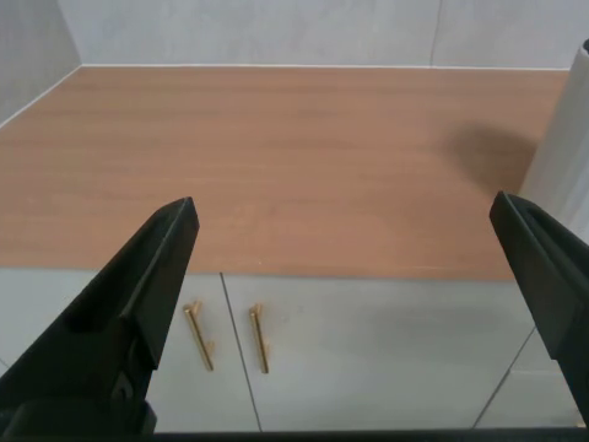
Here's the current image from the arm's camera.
1. I'm checking: point <324, 321> further than 40 inches from the camera? Return JSON.
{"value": false}
2. In terms of distance from the camera, by what margin does point <515, 91> exceed point <260, 322> in inches? Return JSON.
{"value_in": 9.4}
3. Estimate the distance between the camera and point <405, 400>. In inches, please. Return JSON.
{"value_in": 26.2}
4. Work out how far point <438, 52> is from the camera's viewpoint. In inches, please. Return JSON.
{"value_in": 31.9}
5. How far back from the lens is point <73, 76> in inches? Return JSON.
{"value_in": 33.4}
6. Where along the depth axis is point <204, 104>, counting from the camera in inches? Return JSON.
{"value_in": 28.1}
